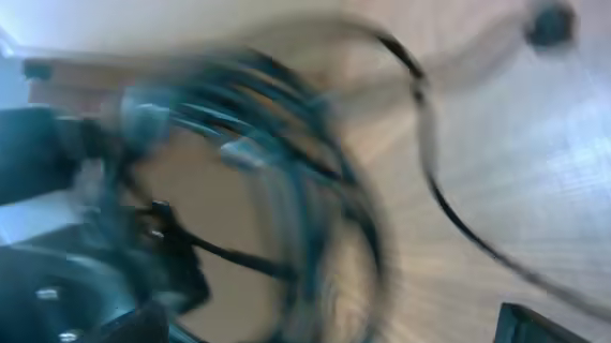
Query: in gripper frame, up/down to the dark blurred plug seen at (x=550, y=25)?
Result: You need 0.076 metres up.
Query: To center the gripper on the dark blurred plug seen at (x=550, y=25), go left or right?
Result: My answer: right.
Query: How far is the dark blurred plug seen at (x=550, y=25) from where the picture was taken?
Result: 0.190 metres, roughly.
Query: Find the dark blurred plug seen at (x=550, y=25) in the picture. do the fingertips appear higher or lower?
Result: The fingertips are lower in the picture.
